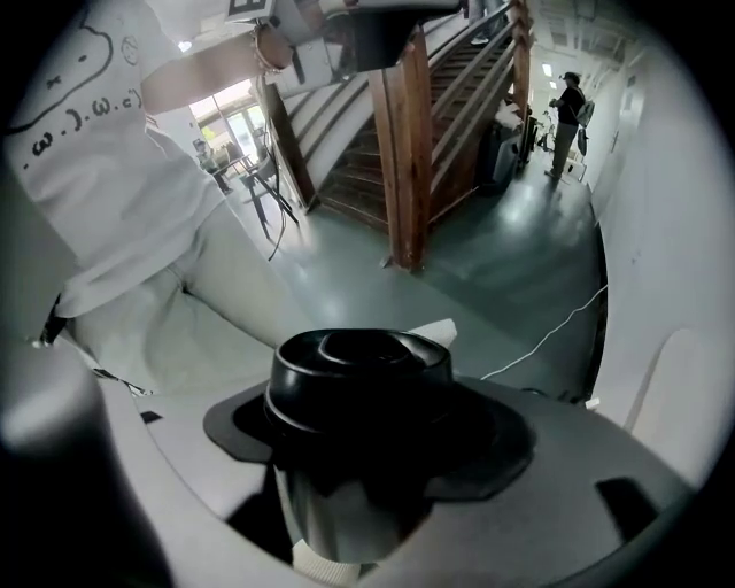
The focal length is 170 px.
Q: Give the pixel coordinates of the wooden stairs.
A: column 408, row 148
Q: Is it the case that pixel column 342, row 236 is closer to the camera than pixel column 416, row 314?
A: No
